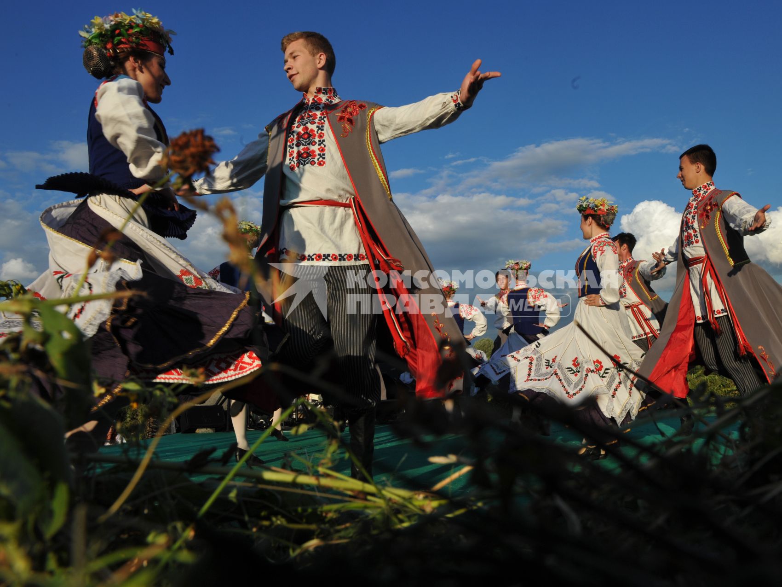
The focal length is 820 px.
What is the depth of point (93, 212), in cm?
272.8
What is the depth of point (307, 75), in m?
3.55
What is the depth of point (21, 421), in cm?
127.1
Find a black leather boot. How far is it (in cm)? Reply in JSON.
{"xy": [362, 439], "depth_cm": 308.4}
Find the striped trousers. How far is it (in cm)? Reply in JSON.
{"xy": [337, 332], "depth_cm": 318.0}
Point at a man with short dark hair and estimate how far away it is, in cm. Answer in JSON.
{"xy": [343, 230], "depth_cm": 331.0}
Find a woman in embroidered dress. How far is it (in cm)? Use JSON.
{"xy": [139, 244], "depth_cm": 270.8}
